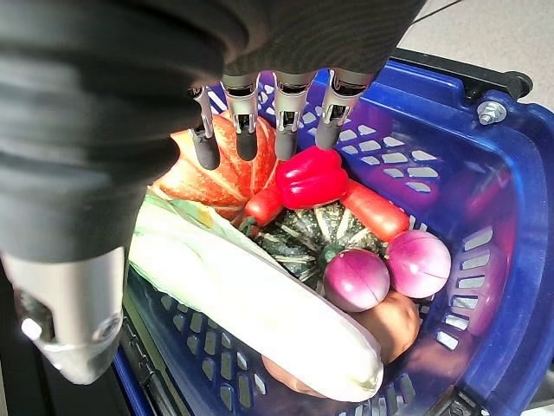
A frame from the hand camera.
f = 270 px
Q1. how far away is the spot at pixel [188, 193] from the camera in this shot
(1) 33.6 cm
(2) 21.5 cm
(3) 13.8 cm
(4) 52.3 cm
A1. 1

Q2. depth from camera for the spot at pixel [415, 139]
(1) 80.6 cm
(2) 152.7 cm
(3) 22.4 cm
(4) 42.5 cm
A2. 3

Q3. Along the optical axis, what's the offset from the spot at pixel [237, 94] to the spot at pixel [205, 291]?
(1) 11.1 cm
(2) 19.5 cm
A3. 1

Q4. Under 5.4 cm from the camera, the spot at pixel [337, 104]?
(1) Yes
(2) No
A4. 2

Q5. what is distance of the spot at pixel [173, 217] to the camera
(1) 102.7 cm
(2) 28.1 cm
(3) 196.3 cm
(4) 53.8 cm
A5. 2

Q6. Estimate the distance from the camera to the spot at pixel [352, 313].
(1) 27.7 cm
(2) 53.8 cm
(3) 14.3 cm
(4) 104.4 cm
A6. 1

